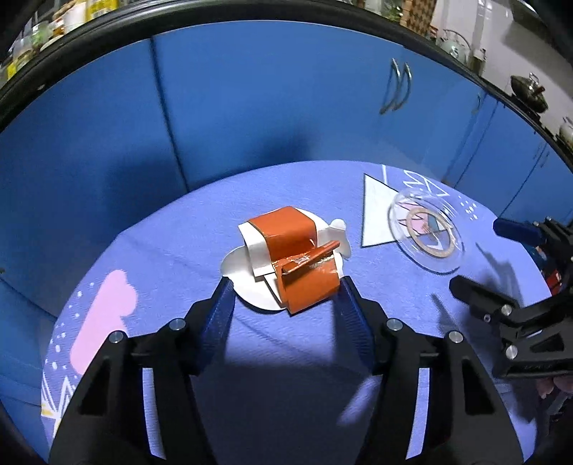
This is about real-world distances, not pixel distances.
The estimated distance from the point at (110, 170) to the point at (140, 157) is 3.7 cm.
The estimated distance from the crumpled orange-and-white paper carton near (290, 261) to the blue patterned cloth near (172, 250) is 8.9 cm.
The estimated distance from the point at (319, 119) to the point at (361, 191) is 15.1 cm.
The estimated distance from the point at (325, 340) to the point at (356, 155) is 36.7 cm.
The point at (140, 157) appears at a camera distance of 18.6 cm.
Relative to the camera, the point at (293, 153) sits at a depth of 30.6 cm.
